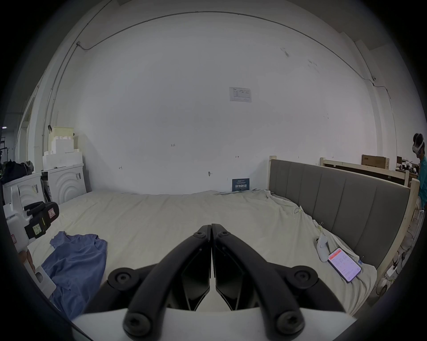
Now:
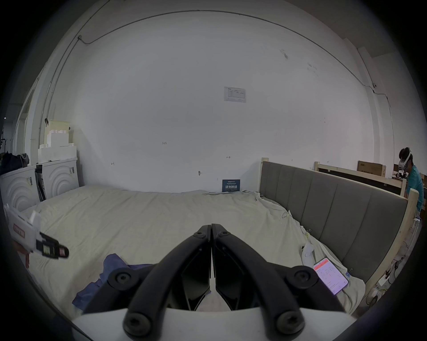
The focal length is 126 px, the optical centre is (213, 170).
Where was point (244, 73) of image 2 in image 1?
[247, 73]
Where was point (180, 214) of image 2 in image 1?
[195, 215]
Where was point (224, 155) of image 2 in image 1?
[233, 155]
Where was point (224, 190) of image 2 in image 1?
[234, 189]
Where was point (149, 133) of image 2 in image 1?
[157, 135]
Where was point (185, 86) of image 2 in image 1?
[191, 88]
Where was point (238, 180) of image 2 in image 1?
[247, 179]
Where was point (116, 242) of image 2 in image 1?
[133, 247]
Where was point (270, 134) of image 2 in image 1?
[276, 132]
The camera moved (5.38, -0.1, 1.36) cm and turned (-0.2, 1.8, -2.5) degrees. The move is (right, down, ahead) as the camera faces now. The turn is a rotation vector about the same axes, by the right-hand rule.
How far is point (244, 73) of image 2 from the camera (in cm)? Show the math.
In image 1: (247, 73)
Lens distortion: too large to triangulate
Depth ≈ 106.4 cm
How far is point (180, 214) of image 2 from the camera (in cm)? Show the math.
In image 1: (195, 215)
Lens distortion: small
Without the rotation = (195, 215) rotated by (0.2, -1.8, 2.5) degrees = (189, 214)
Disparity in x = 189 − 180 = 9 px, too small to triangulate
Depth ≈ 70.9 cm
